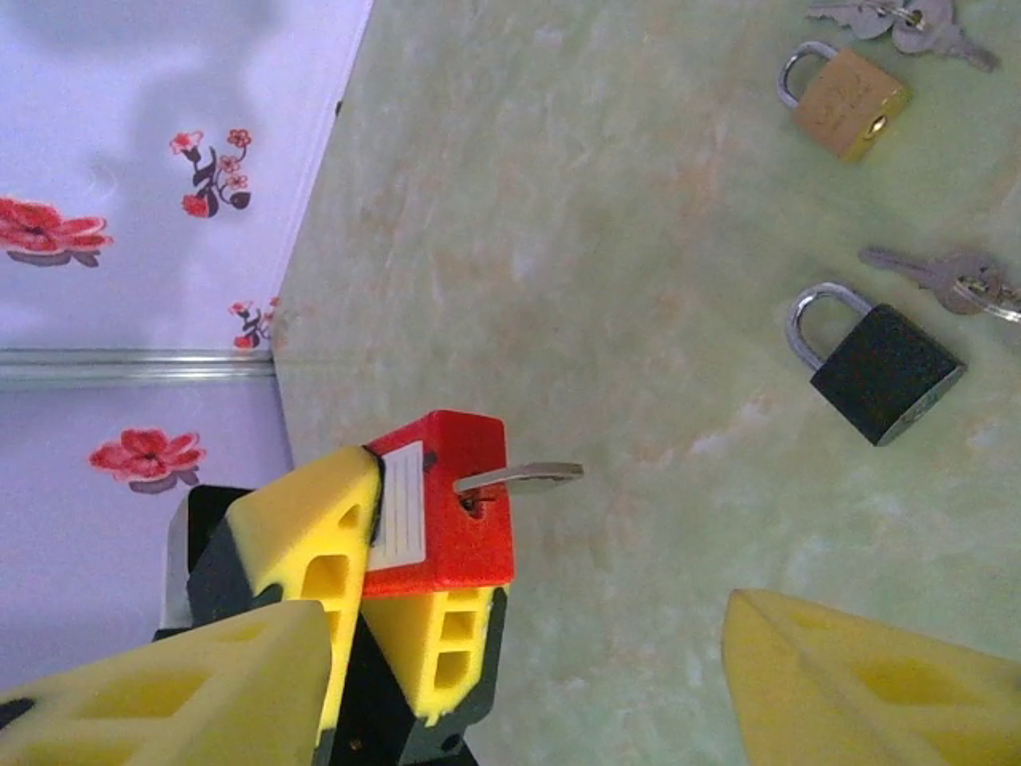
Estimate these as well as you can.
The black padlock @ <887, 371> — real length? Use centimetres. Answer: around 5.1 centimetres
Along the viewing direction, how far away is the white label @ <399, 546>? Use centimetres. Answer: around 14.1 centimetres
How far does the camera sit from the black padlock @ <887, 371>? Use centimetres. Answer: around 17.4 centimetres
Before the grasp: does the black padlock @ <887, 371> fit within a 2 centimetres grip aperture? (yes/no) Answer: no
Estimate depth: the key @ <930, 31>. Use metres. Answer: around 0.172 metres
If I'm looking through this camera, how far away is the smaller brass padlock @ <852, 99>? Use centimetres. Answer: around 18.3 centimetres
